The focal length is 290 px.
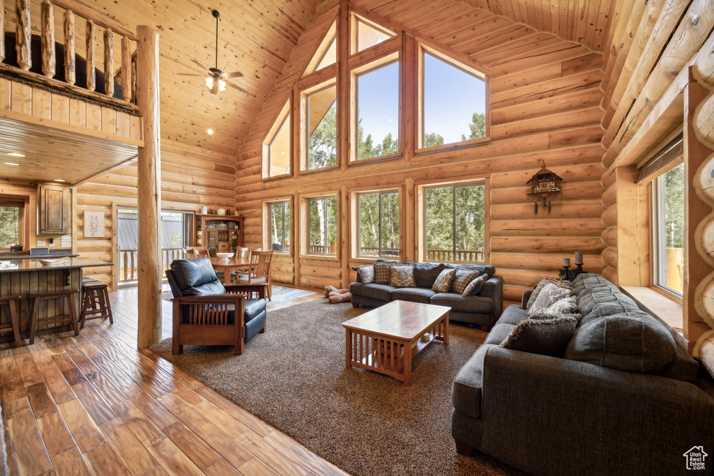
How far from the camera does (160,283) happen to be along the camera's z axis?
3.58 metres

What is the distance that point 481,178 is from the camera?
5.04 meters

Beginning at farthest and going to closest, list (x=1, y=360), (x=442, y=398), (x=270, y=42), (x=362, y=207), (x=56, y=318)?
(x=362, y=207)
(x=270, y=42)
(x=56, y=318)
(x=1, y=360)
(x=442, y=398)

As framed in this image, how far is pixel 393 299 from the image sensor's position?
4.76 meters

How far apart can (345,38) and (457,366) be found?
23.0 ft

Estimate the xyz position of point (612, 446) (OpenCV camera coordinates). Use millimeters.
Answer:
(1174, 958, 1344)

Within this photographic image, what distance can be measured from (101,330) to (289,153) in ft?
20.2

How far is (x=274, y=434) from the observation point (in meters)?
1.93

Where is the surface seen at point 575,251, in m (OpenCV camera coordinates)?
(3.14, 0.20, 4.20)

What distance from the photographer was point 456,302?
13.8 feet

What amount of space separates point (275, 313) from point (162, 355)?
1797 millimetres

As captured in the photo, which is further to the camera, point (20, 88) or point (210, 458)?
point (20, 88)

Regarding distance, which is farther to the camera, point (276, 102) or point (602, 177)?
point (276, 102)

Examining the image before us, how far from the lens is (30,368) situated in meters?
2.81

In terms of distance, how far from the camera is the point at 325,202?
24.8 feet

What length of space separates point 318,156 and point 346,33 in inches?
144

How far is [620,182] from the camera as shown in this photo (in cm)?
327

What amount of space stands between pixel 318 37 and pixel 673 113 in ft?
23.5

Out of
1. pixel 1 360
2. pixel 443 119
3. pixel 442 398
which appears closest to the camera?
pixel 442 398

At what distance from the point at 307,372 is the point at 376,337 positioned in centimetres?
74

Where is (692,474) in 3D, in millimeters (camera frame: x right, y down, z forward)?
(1412, 999, 1232)

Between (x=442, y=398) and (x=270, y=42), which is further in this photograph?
(x=270, y=42)

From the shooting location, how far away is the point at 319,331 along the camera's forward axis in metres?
3.95
